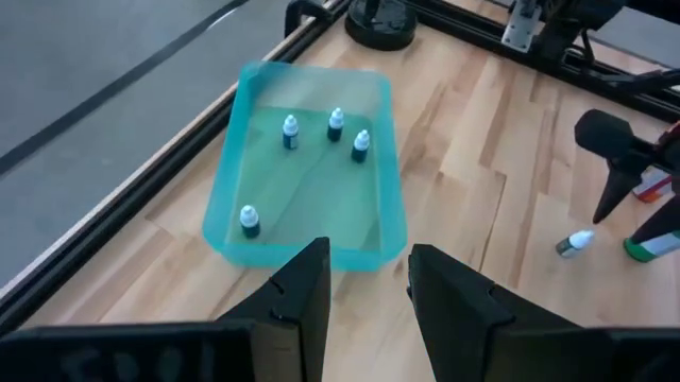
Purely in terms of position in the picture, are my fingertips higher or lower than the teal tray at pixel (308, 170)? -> lower
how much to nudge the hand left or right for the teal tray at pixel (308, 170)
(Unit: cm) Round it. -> 5 centimetres to the left
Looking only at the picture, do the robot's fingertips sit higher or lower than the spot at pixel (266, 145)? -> lower
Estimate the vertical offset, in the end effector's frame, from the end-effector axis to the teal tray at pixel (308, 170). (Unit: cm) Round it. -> 6 centimetres down
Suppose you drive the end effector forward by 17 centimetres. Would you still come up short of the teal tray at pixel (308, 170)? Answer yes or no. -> yes
